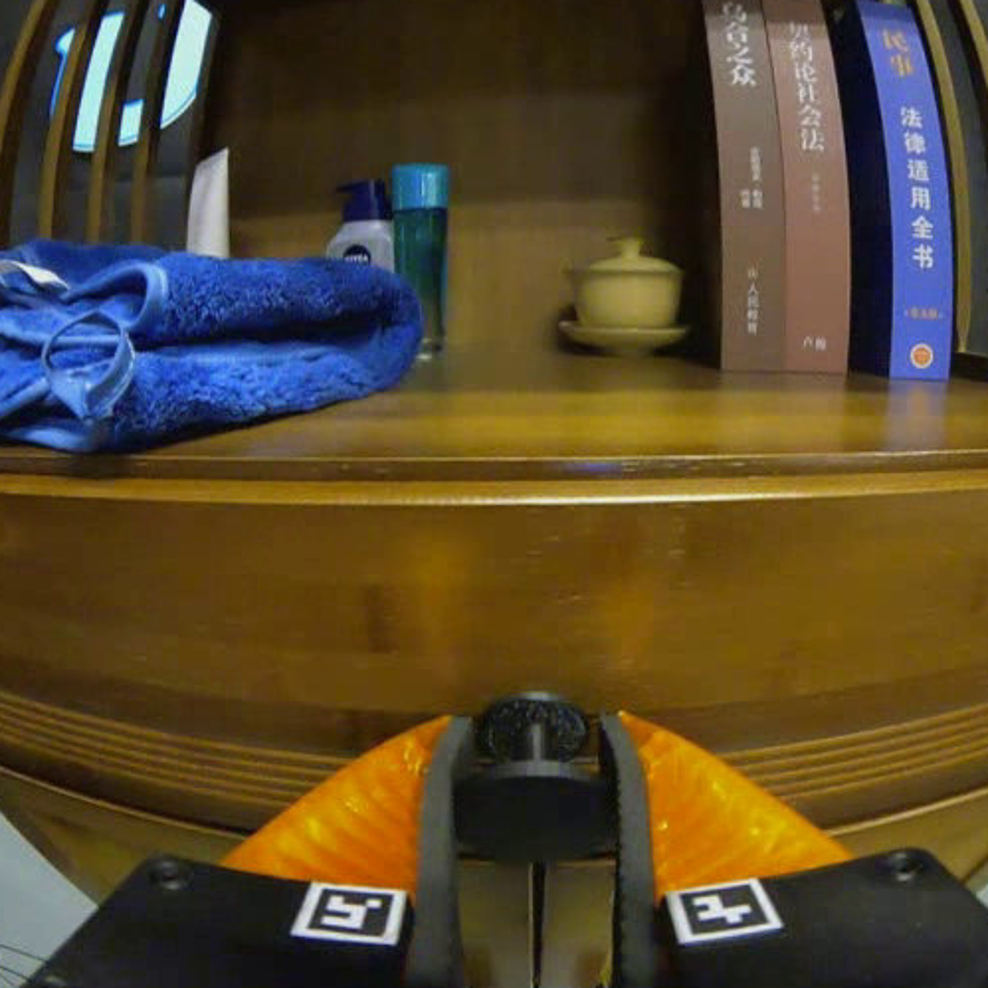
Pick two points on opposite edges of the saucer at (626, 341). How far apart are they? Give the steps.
Physical span ≈ 6.7 cm
Edges: (566, 336), (675, 341)
Span in the image = sqrt((675 - 566)^2 + (341 - 336)^2) = 109 px
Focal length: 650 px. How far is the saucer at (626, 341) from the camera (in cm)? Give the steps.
Depth = focal length * physical span / span in the image = 650 * 6.7 / 109 = 40.0 cm
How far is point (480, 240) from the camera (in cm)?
44.9
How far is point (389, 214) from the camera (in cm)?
39.7
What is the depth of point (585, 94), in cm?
42.0
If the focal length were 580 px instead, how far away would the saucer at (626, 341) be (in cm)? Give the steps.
Depth = focal length * physical span / span in the image = 580 * 6.7 / 109 = 35.7 cm
